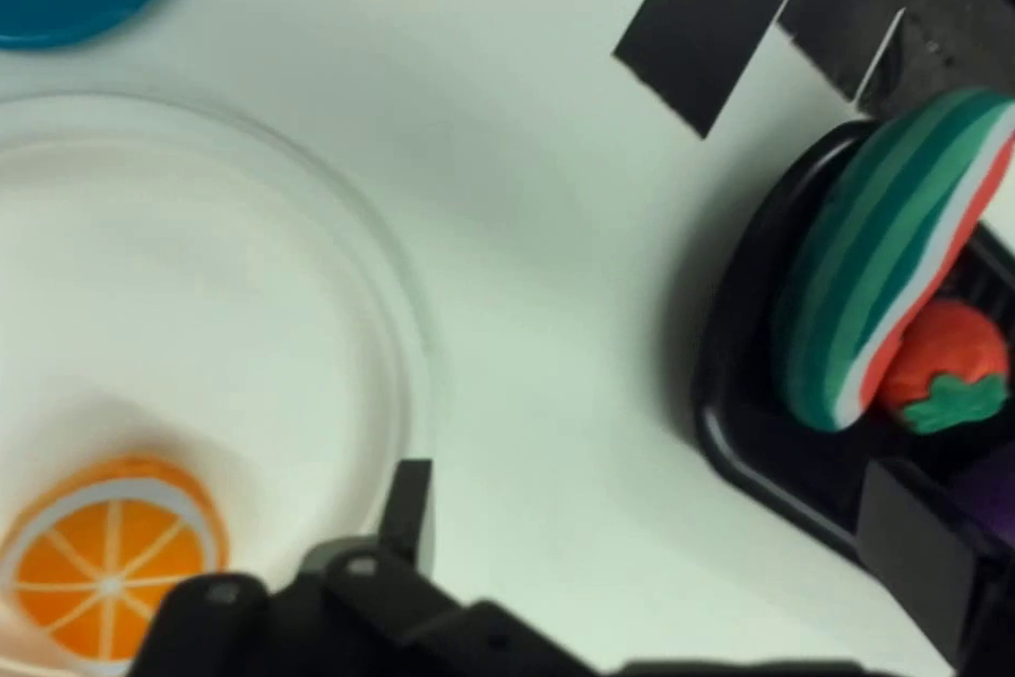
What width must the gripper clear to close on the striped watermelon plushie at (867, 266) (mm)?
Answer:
46mm.
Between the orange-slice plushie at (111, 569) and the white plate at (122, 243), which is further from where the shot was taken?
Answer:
The white plate.
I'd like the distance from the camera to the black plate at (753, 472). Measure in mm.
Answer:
297mm.
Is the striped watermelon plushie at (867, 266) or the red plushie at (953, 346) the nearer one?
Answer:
The striped watermelon plushie.
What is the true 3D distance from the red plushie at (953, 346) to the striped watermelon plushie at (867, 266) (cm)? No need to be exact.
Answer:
8cm.
